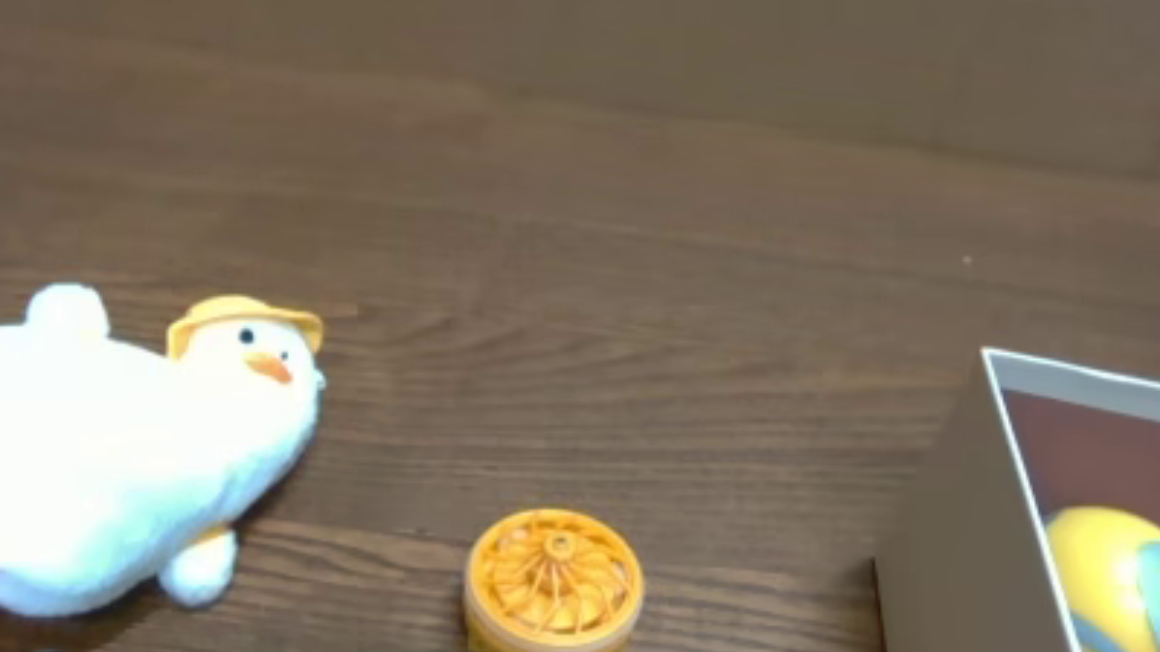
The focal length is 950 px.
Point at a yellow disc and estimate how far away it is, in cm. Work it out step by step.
Position in the image: (553, 569)
Opposite edges: (466, 601), (641, 601)
Size in pixels = 641 - 466 = 175 px
Real size ≈ 5.0 cm
Distance = focal length × real size / size in pixels = 950 × 5.0 / 175 = 27.1 cm
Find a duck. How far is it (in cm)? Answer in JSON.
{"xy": [68, 455], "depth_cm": 23.6}
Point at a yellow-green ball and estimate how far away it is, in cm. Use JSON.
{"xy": [1135, 583], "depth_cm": 25.3}
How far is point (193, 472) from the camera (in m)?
0.259
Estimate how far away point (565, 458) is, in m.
0.346
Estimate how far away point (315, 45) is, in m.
0.583
